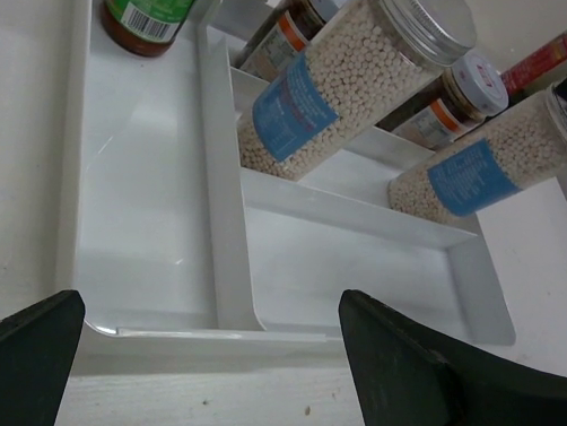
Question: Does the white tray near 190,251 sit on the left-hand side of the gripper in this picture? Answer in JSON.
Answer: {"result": true}

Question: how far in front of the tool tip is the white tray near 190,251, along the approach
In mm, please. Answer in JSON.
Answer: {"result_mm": 86}

